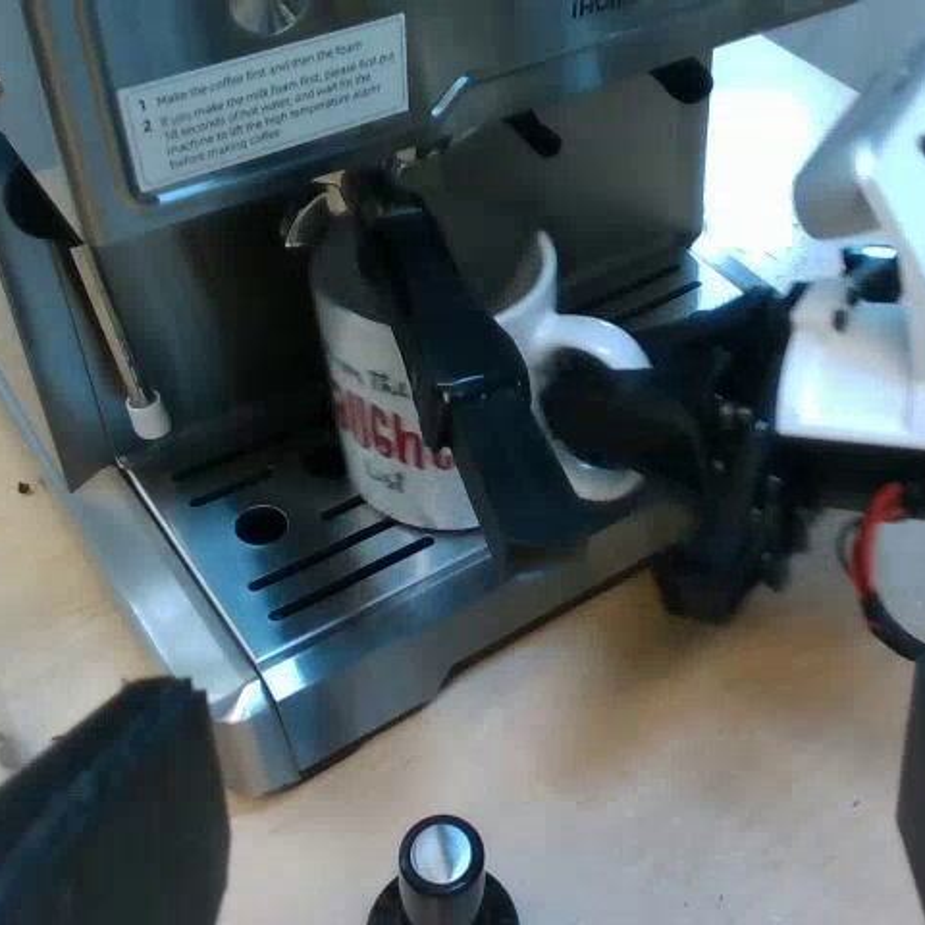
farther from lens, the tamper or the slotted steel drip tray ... The slotted steel drip tray.
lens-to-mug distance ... 0.38 meters.
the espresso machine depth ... 0.40 meters.
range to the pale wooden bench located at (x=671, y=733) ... 0.44 meters.
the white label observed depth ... 0.26 meters.
